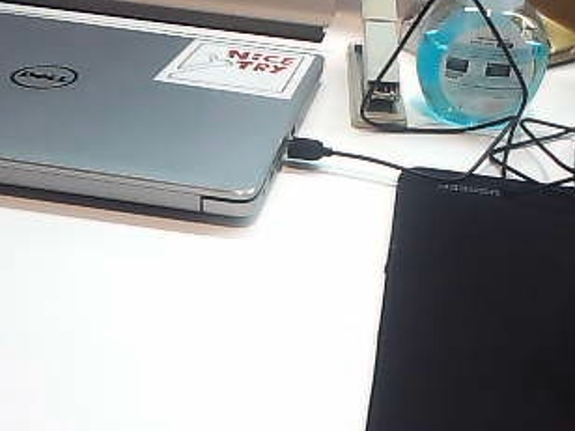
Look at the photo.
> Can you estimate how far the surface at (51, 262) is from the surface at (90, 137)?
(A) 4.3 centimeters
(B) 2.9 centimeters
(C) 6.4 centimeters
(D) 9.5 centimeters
D
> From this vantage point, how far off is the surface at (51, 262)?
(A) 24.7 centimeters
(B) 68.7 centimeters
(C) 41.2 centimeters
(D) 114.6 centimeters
C
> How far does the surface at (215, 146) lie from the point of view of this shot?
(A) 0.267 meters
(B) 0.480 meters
B
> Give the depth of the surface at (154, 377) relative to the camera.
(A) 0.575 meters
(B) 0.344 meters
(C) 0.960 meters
B
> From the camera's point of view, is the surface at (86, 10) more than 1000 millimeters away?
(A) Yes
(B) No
B
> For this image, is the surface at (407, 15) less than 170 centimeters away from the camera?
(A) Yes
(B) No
A
